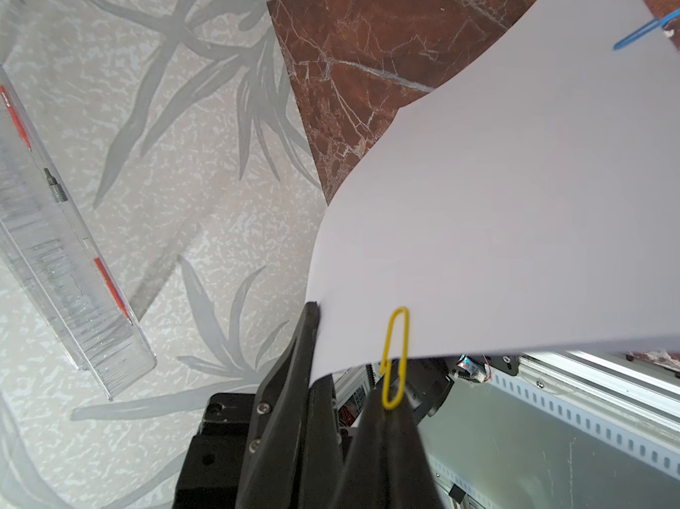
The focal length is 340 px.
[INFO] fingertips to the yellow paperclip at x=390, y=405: 12 millimeters
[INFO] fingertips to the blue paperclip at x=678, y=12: 287 millimeters
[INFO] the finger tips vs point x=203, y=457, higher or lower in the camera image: higher
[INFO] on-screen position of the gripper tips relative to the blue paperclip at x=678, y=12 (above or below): below
